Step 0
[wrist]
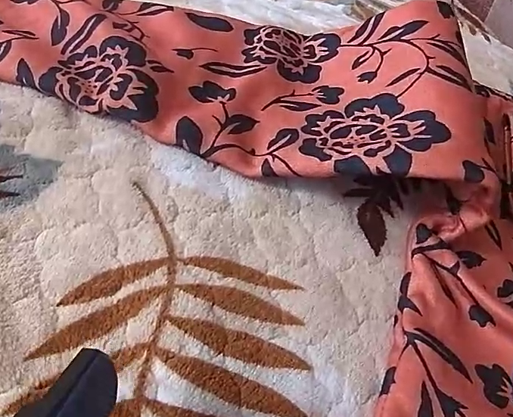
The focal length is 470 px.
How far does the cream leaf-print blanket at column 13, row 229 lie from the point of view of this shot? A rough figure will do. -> Its depth is about 0.17 metres.
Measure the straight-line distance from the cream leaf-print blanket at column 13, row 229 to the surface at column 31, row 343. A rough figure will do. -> It comes to 0.05 metres.
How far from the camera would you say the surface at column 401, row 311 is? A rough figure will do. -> 0.19 metres or so.
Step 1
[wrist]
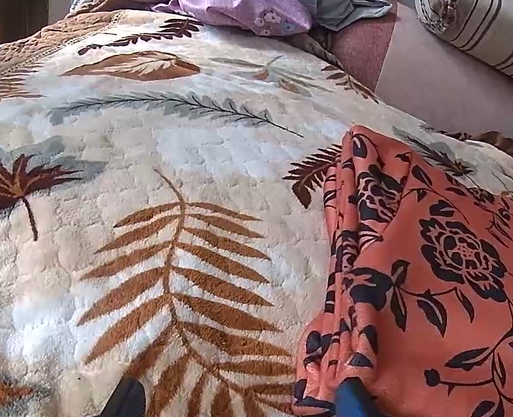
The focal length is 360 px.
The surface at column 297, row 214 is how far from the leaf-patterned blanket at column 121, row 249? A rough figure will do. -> Close to 0.13 metres.
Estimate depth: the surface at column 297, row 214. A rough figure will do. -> It's 0.27 metres away.
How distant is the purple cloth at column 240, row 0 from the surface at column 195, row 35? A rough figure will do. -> Estimated: 0.10 metres.
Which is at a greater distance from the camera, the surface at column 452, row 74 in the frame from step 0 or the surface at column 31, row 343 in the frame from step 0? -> The surface at column 452, row 74 in the frame from step 0 is more distant.
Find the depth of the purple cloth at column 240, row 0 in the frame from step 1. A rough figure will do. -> It's 0.53 metres away.
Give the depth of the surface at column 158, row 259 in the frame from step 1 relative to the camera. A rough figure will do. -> Estimated at 0.19 metres.
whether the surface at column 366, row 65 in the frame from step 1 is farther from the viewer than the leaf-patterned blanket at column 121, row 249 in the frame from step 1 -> Yes.
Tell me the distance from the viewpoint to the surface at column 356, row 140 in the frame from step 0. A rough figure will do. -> I'd say 0.22 metres.
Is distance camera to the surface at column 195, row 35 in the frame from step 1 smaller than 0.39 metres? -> No.
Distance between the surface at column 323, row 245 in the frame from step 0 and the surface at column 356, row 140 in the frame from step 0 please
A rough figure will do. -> 0.05 metres or so.
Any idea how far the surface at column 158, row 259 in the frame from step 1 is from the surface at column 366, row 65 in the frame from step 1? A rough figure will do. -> Looks like 0.59 metres.
